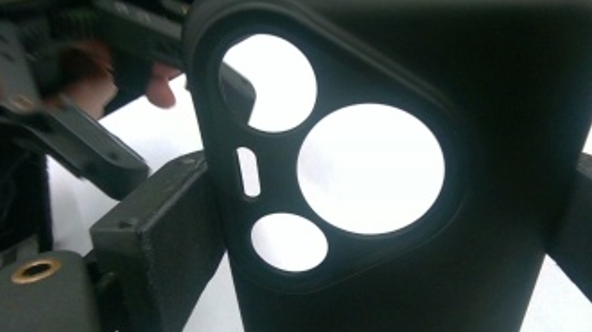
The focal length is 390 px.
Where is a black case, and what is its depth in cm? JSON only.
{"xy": [483, 54], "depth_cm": 7.1}
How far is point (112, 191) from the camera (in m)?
0.141
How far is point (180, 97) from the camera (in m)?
0.450
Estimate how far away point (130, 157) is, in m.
0.138
